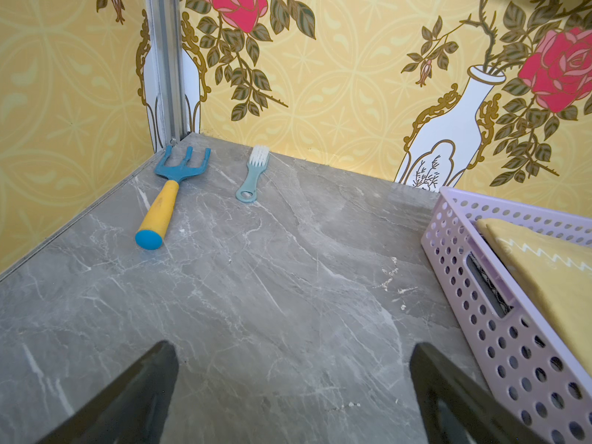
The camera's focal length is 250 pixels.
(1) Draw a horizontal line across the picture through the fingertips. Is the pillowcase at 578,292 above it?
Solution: yes
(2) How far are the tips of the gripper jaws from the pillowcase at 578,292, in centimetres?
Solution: 31.4 cm
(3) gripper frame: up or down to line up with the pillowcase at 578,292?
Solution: down
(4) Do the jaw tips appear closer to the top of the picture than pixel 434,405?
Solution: yes
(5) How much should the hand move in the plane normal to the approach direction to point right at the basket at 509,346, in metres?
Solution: right: 0.177 m, then down: 0.091 m
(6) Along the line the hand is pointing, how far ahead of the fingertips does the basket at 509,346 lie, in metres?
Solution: 0.071 m
